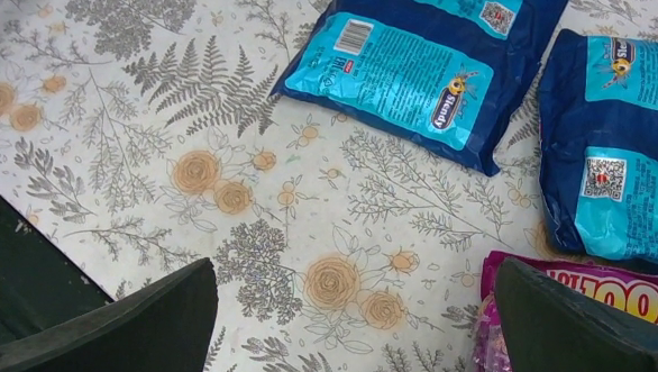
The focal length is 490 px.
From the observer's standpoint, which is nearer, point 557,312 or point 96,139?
point 557,312

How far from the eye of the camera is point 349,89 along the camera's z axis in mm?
377

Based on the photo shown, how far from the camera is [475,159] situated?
357 millimetres

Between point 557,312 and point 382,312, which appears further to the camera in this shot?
point 382,312

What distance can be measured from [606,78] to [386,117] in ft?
0.525

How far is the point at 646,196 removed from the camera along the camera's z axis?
30.8cm

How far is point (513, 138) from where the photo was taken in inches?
14.99

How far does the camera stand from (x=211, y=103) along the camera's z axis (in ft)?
1.413

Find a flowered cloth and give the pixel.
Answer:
(212, 103)

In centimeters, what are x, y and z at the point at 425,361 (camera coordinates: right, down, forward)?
(6.5, 11.9, 32.1)

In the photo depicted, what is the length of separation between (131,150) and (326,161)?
0.166m

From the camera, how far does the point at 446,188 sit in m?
0.371

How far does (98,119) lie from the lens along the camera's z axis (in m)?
0.439

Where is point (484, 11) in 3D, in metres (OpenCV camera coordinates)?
(0.130, -0.145, 0.403)

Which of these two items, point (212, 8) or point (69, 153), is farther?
point (212, 8)

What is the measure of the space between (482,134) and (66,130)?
13.85 inches

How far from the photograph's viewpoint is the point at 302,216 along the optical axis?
14.81 inches

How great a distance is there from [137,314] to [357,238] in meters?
0.270
